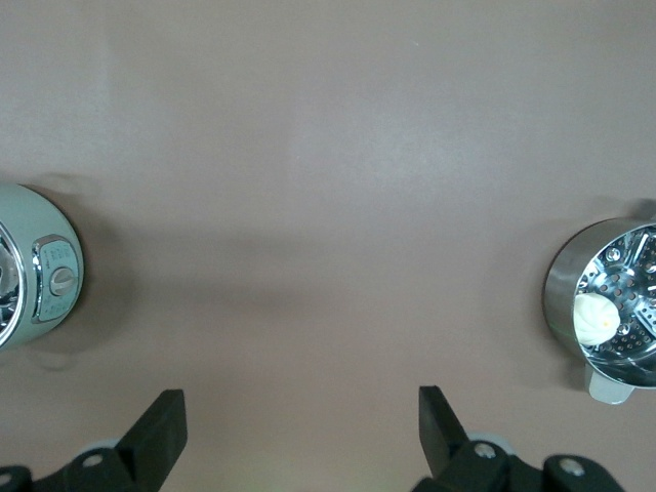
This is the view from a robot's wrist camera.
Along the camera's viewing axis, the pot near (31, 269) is 50.6 centimeters out.
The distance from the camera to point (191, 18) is 56.8 centimeters.
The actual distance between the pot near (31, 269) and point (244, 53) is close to 41.0 centimeters.
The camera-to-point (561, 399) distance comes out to 64.5 centimeters.
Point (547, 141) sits 58.0 centimeters from the camera.
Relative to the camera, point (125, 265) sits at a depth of 63.0 centimeters.
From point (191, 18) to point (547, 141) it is 55.0 centimeters.
